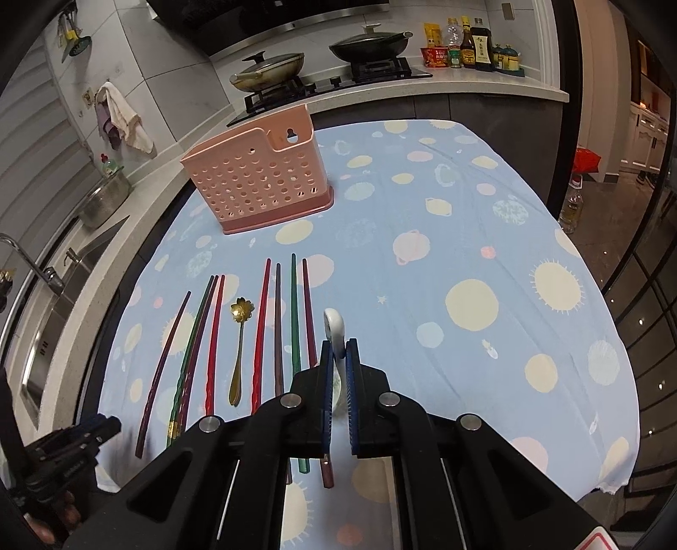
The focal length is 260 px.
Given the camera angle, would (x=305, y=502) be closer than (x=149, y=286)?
Yes

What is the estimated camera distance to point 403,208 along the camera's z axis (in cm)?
32.2

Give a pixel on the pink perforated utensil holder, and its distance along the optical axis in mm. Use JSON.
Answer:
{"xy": [258, 178], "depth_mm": 313}

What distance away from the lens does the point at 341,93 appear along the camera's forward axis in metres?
0.65

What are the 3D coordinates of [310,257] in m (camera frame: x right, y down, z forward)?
(-0.034, -0.031, 0.305)

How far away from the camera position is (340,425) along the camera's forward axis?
185 millimetres

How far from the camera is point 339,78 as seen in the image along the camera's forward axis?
701 millimetres

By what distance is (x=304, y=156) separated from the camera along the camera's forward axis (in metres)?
0.30

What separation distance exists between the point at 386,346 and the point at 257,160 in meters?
0.27

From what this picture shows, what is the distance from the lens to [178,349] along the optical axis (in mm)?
271

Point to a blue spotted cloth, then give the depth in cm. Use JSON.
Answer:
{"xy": [466, 262], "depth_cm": 24.8}

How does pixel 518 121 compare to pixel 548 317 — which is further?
pixel 518 121

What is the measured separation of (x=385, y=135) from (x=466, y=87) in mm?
434

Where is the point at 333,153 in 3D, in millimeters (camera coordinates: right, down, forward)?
(-14, -262, 480)

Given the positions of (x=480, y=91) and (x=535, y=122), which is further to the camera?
(x=535, y=122)

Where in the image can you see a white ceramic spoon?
[334, 328]

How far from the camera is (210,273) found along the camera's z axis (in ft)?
1.11

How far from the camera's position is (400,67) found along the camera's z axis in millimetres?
730

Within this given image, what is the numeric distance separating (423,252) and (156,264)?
1.433 ft

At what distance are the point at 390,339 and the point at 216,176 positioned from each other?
0.980ft
